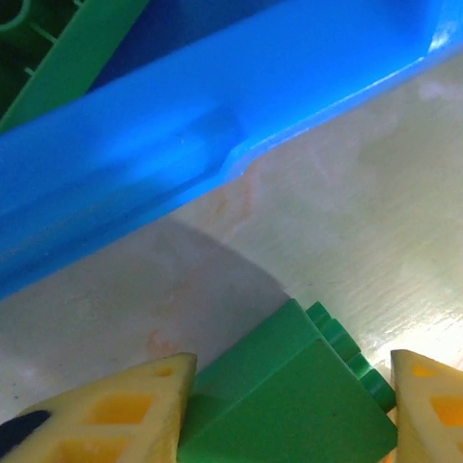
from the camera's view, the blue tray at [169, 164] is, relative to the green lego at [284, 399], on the left.
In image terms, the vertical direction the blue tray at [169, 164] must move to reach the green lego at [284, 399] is down.
